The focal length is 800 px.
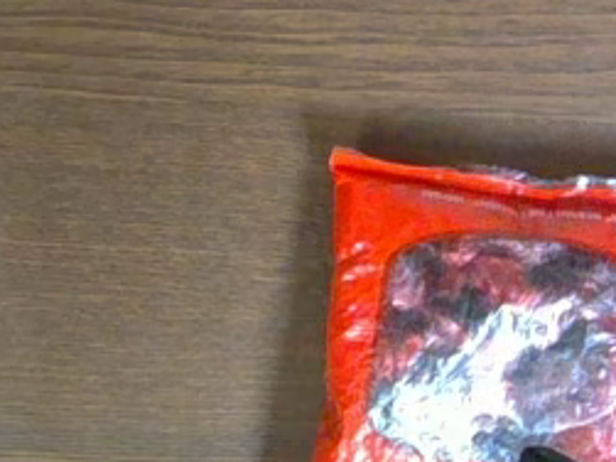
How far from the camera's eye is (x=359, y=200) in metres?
0.265

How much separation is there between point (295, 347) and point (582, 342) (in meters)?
0.091

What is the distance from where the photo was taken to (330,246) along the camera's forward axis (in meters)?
0.289

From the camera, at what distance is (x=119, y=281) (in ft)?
0.932

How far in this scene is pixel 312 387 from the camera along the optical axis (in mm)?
298

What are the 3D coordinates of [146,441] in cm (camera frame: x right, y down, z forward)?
(-6.1, 7.9, 29.6)

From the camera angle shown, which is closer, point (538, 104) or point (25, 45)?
point (25, 45)

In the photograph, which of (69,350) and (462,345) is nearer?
(462,345)

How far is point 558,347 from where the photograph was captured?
0.265 metres

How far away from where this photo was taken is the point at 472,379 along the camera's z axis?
26.5cm

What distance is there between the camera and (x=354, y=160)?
0.875ft

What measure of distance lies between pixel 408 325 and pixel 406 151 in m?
0.061

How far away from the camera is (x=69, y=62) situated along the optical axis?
26.9 cm

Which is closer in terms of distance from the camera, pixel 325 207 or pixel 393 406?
pixel 393 406

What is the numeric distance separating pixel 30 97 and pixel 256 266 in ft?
0.330

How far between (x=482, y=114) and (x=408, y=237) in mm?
53

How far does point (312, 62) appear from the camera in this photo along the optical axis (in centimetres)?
27.7

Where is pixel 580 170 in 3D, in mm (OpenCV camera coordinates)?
(88, -20, 293)

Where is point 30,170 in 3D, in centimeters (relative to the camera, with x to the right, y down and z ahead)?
(-9.9, -2.2, 27.4)

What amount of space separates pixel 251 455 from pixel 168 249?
0.084 meters

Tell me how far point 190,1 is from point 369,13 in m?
0.060
